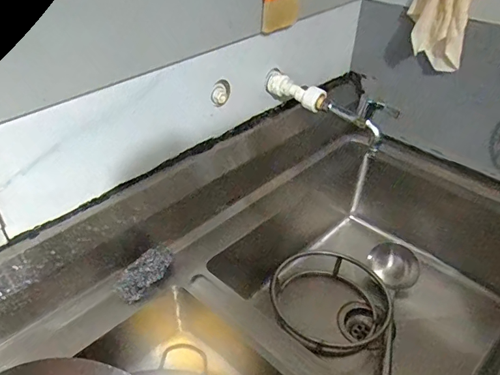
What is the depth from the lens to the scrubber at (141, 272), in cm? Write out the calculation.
Edges: (120, 298), (168, 249)
True size across the view ≈ 10.5 cm
Apparent size = √((168 − 120)² + (298 − 249)²) = 69 px
Focal length ≈ 410 px
Distance from the camera = focal length × true size ÷ apparent size = 410 × 10.5 ÷ 69 = 62.4 cm
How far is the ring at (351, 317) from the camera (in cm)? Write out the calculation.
Edges: (270, 303), (393, 303)
True size across the view ≈ 25.7 cm
Apparent size = 393 − 270 = 123 px
Distance from the camera = focal length × true size ÷ apparent size = 410 × 25.7 ÷ 123 = 85.7 cm
